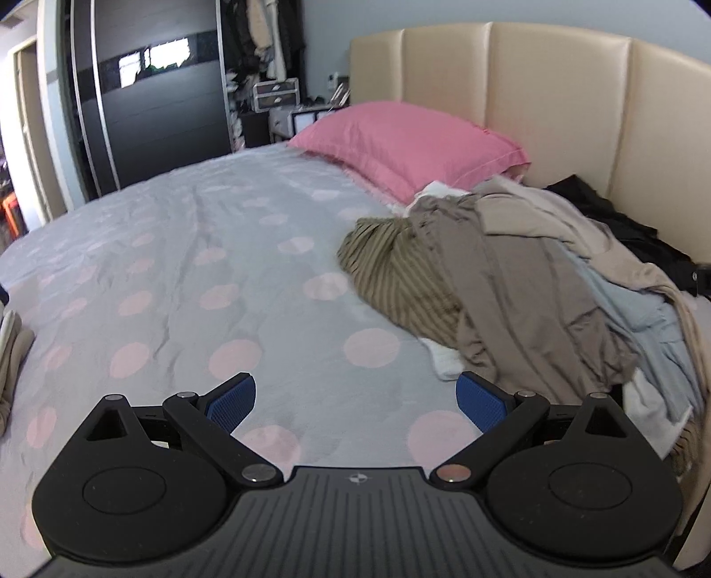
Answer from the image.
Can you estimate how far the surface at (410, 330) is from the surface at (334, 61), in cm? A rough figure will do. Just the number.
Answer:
202
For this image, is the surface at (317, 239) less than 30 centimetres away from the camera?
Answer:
no
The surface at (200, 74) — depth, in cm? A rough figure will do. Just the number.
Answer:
174
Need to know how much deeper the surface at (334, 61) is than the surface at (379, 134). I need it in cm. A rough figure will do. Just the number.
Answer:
84
